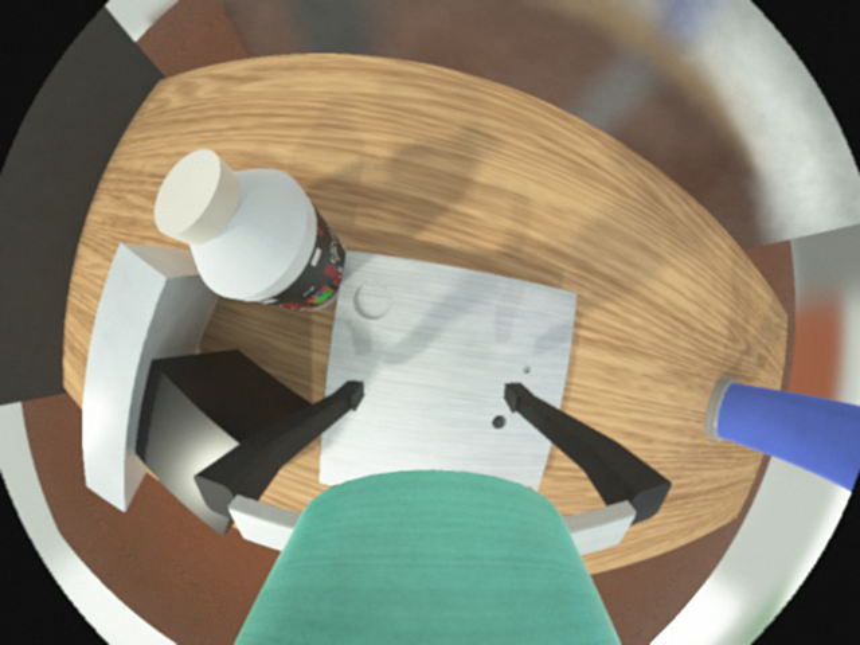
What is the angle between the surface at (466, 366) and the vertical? approx. 90°
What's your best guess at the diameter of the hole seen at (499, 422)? approx. 0.010 metres
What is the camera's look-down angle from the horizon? approx. 85°
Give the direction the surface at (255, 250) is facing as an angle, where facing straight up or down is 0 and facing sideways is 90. approx. 58°
